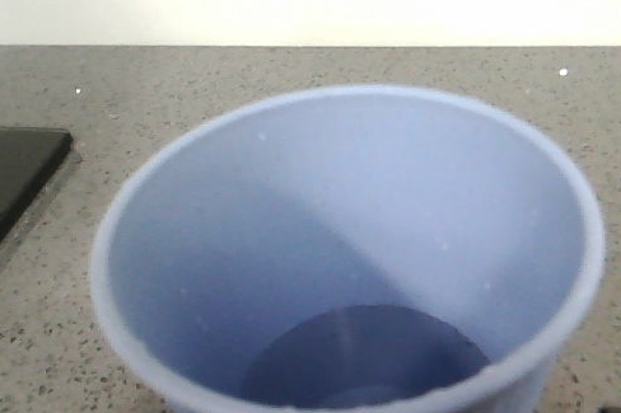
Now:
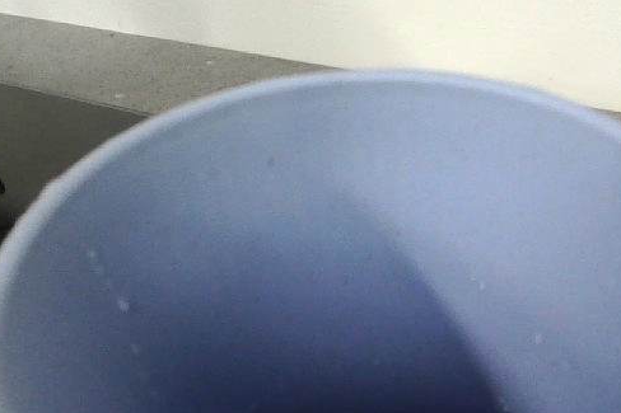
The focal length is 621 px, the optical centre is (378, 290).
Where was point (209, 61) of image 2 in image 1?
out of view
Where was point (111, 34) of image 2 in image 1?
out of view
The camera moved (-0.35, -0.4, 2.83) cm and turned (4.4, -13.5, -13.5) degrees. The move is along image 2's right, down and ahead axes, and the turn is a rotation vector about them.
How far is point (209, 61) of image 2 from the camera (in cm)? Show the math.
In image 1: out of view, so can't triangulate
Estimated depth ≈ 41.6 cm
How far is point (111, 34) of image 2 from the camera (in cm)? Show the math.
In image 1: out of view, so can't triangulate
Estimated depth ≈ 46.3 cm
